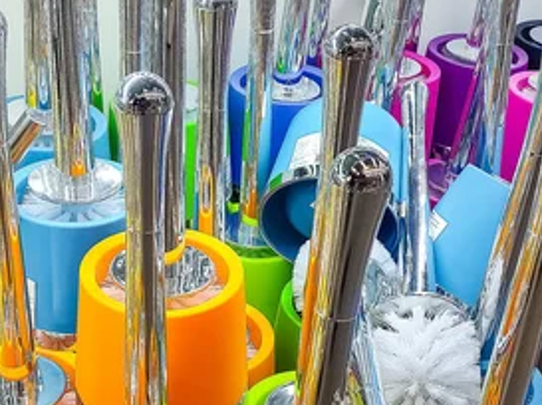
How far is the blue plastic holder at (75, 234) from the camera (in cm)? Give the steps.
Endpoints: (50, 158), (73, 334)
Actual size ≈ 7.4 cm
Size in pixels = √((73 - 50)² + (334 - 158)²) = 177 px
Focal length ≈ 940 px
Distance = focal length × actual size / size in pixels = 940 × 7.4 / 177 = 39.3 cm
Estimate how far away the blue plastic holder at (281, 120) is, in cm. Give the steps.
Endpoints: (237, 68), (237, 191)
Actual size ≈ 6.6 cm
Size in pixels = 191 - 68 = 123 px
Distance = focal length × actual size / size in pixels = 940 × 6.6 / 123 = 50.4 cm
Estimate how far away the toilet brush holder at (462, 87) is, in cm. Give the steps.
Endpoints: (450, 32), (450, 151)
Actual size ≈ 7.5 cm
Size in pixels = 151 - 32 = 119 px
Distance = focal length × actual size / size in pixels = 940 × 7.5 / 119 = 59.2 cm
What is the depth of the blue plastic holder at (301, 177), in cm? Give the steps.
Endpoints: (295, 115), (295, 257)
Actual size ≈ 6.6 cm
Size in pixels = 257 - 115 = 142 px
Distance = focal length × actual size / size in pixels = 940 × 6.6 / 142 = 43.7 cm
